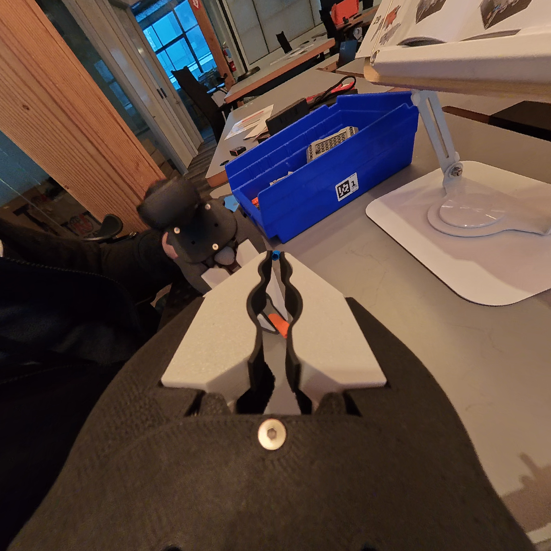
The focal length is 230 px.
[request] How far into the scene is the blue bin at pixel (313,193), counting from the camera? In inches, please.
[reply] 14
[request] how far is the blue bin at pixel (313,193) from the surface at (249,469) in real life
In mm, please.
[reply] 351
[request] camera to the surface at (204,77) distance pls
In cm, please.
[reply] 477
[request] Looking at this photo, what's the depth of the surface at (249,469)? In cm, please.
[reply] 4
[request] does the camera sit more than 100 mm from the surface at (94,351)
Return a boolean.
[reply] True
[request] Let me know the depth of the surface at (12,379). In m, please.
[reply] 0.21
